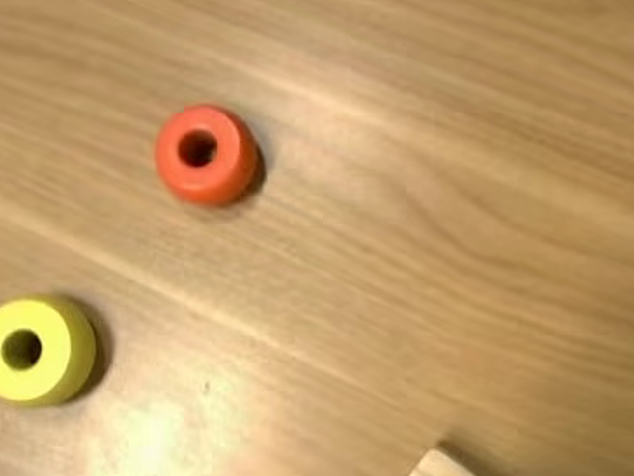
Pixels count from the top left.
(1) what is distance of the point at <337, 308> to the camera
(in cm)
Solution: 29.3 cm
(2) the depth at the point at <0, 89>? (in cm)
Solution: 34.4 cm
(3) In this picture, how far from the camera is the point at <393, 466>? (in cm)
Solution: 27.4 cm
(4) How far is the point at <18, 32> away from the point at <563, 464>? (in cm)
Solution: 32.0 cm
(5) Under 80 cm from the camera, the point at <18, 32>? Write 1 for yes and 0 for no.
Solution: 1
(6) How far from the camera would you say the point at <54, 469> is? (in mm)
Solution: 299 mm
